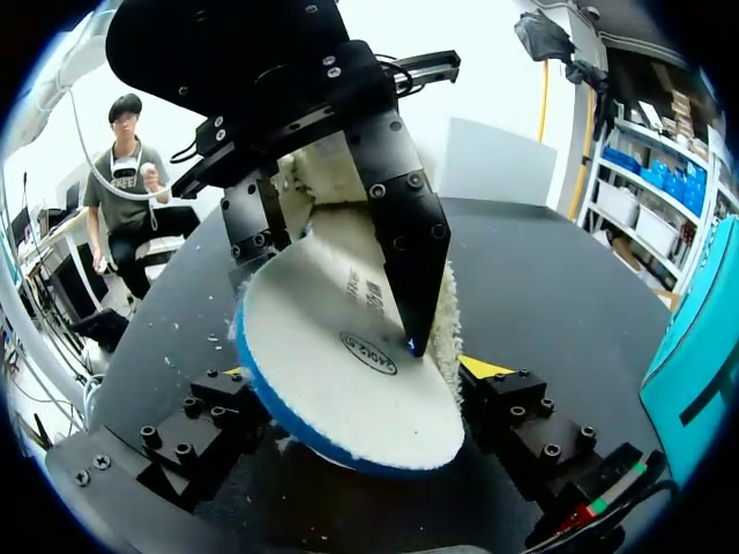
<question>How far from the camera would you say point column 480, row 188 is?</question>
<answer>39.0cm</answer>
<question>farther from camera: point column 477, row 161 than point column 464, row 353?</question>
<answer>yes</answer>
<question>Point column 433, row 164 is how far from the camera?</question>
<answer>39.0cm</answer>
